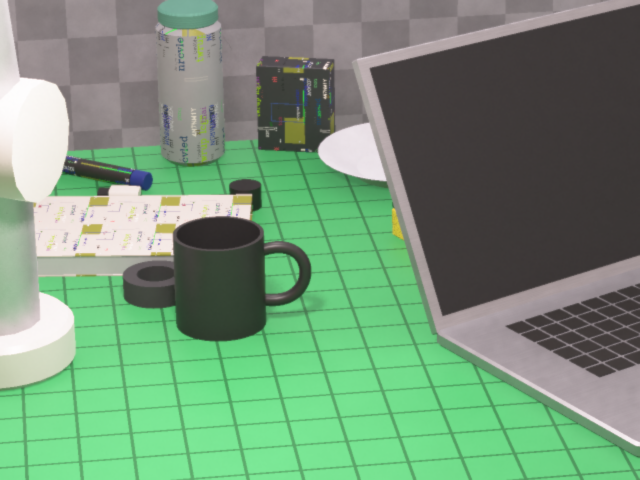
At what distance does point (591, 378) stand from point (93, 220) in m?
0.501

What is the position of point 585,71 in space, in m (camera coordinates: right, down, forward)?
(0.218, -0.139, 1.943)

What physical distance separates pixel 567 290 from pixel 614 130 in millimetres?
147

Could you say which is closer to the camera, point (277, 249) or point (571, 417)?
point (571, 417)

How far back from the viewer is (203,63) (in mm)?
2159

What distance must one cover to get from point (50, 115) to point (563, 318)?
0.430 metres

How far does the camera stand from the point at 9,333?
1780 mm

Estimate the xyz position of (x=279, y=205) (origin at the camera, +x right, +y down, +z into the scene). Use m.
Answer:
(-0.036, -0.031, 2.108)

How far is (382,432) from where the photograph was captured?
1.700m

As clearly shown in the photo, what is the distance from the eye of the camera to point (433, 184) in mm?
1850

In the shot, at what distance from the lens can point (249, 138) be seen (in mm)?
2595

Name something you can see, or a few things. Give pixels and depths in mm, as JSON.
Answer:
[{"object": "box", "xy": [295, 103], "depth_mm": 2214}, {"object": "book", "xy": [118, 229], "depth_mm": 2012}]

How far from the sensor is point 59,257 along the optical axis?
1.964 metres

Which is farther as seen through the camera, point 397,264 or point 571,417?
point 397,264

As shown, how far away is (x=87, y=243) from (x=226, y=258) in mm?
206

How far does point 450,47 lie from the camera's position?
188.1 centimetres

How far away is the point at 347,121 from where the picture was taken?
102.48 inches

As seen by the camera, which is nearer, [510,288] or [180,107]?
[510,288]
